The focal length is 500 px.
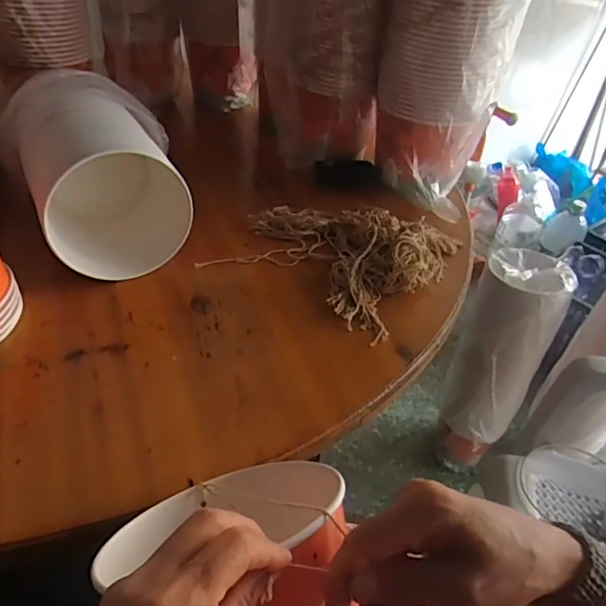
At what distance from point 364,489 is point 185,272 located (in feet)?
2.941

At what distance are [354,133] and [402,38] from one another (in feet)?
0.637

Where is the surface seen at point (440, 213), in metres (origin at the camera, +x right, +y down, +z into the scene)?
(0.221, -0.144, 0.799)

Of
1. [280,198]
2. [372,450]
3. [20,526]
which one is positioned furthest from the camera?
[372,450]

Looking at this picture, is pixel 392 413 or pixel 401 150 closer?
pixel 401 150

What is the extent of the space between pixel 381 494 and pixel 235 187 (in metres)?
0.851

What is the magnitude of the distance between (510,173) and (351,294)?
1723 mm

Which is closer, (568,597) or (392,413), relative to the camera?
(568,597)

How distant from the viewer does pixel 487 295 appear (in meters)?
1.044

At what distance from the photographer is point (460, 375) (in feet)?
3.819

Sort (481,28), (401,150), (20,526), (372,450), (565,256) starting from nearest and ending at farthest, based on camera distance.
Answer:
(20,526), (481,28), (401,150), (372,450), (565,256)

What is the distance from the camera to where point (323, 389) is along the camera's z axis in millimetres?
518

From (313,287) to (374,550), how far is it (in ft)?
1.366

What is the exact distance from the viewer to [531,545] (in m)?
0.251

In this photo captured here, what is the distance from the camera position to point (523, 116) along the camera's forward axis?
2429 millimetres

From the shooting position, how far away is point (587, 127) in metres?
2.388

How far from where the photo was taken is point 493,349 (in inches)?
42.16

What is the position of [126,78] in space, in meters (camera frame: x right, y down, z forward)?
(-0.343, -0.436, 0.970)

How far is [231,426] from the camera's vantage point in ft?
1.547

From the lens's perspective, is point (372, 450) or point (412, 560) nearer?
point (412, 560)

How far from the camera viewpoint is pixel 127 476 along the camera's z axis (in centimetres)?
41.9

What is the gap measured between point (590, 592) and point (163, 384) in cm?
38.3

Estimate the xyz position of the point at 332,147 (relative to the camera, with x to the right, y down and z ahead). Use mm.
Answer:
(52, -273, 873)
